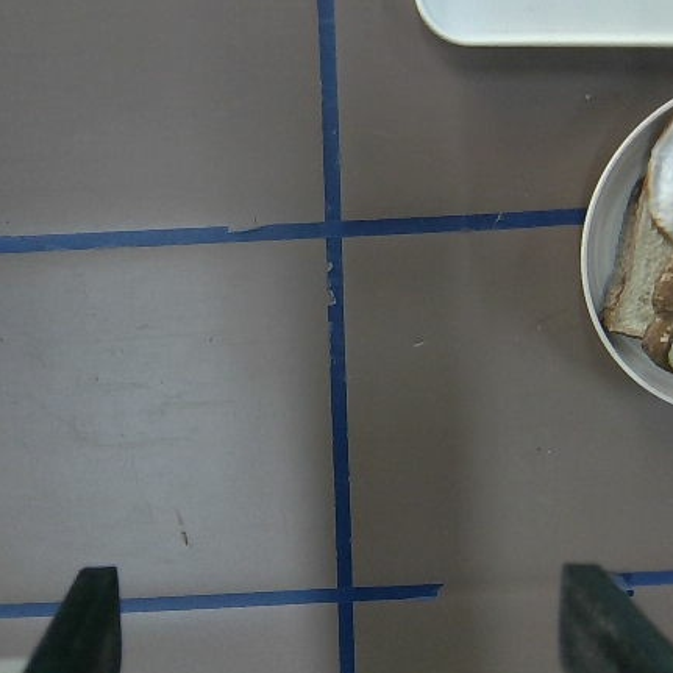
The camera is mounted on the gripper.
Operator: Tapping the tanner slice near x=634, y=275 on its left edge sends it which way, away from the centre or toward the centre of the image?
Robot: Away from the centre
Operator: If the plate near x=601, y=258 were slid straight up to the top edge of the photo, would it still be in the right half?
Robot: Yes
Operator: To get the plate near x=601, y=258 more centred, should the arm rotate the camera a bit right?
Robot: Yes
